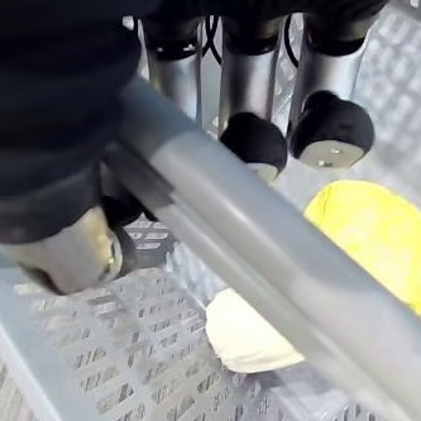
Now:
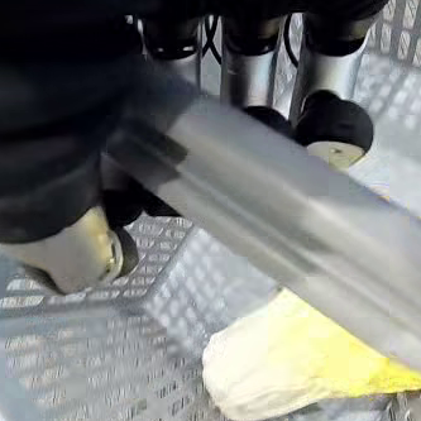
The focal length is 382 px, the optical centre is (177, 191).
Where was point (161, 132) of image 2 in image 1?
moved
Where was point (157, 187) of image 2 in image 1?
on the gripper
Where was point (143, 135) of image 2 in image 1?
on the gripper
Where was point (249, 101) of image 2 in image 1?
on the gripper
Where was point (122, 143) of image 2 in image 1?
on the gripper
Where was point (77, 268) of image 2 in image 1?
on the gripper
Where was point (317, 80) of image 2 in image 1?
on the gripper
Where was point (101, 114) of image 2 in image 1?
on the gripper
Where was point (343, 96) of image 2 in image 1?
on the gripper
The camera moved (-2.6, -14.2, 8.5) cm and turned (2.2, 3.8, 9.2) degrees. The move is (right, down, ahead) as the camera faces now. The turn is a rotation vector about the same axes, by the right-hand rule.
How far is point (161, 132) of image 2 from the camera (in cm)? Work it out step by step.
Match in image 1: it moved, so can't triangulate
Depth: about 8.1 cm
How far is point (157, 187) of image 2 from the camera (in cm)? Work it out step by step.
Match in image 1: it moves with the camera, so can't triangulate
Depth: about 9.0 cm
